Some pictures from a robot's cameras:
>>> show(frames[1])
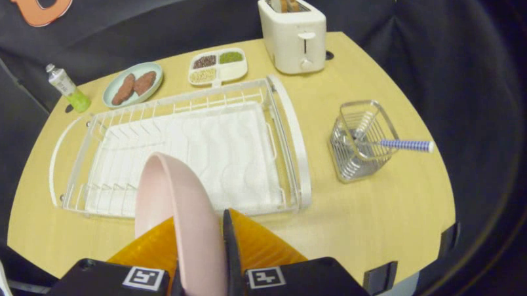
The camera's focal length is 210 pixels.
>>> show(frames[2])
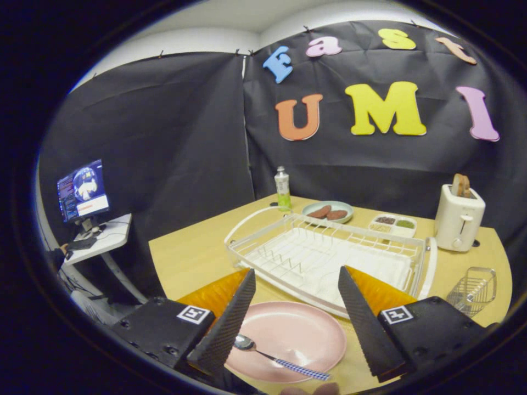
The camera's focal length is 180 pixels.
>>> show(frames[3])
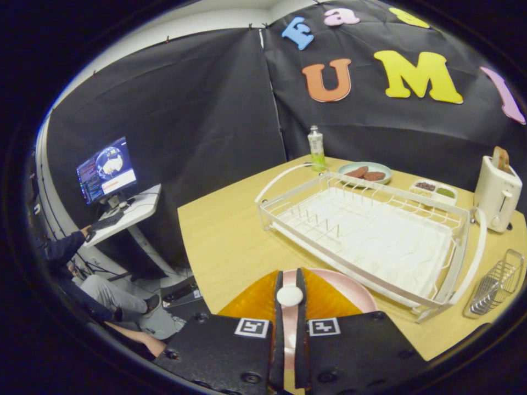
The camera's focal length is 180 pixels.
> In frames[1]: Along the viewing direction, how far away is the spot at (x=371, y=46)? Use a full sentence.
The spot at (x=371, y=46) appears at a camera distance of 767 mm.
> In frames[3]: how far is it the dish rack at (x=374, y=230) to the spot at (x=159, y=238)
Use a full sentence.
distance from the dish rack at (x=374, y=230) to the spot at (x=159, y=238) is roughly 1153 mm
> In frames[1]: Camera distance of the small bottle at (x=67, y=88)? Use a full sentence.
Looking through the camera, the small bottle at (x=67, y=88) is about 392 mm away.
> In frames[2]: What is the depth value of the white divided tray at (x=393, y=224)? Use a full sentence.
The distance between the lens and the white divided tray at (x=393, y=224) is 469 mm.
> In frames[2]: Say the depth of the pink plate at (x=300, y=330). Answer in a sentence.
The camera's distance to the pink plate at (x=300, y=330) comes out to 200 mm.
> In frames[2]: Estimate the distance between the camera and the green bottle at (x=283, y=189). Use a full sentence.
The range from the camera to the green bottle at (x=283, y=189) is 747 mm.
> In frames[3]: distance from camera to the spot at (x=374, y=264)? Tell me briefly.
The spot at (x=374, y=264) sits 233 mm from the camera.
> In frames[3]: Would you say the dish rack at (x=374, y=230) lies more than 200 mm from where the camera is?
Yes
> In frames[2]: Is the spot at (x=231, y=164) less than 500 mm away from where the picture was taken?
No
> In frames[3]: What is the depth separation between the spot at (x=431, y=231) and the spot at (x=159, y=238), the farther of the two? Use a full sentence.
The spot at (x=159, y=238) sits deeper in the scene than the spot at (x=431, y=231), by 742 mm.
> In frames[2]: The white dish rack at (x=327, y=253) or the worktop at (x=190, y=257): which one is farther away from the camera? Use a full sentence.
Of the white dish rack at (x=327, y=253) and the worktop at (x=190, y=257), the camera is farther from the worktop.
